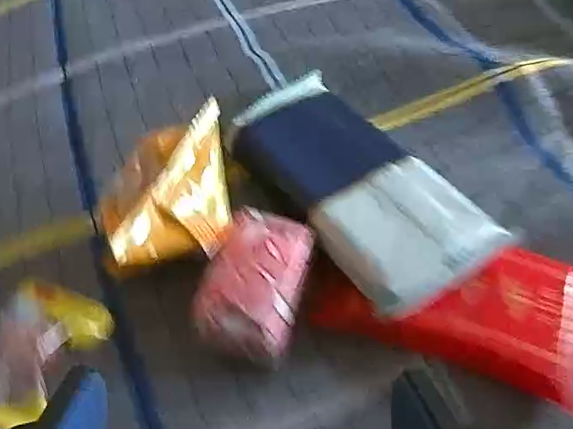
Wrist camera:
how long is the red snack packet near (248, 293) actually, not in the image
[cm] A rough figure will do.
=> That's around 5 centimetres.
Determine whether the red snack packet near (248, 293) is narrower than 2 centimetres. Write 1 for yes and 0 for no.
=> 0
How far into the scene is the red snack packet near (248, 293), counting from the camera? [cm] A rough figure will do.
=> Roughly 17 centimetres from the viewpoint.
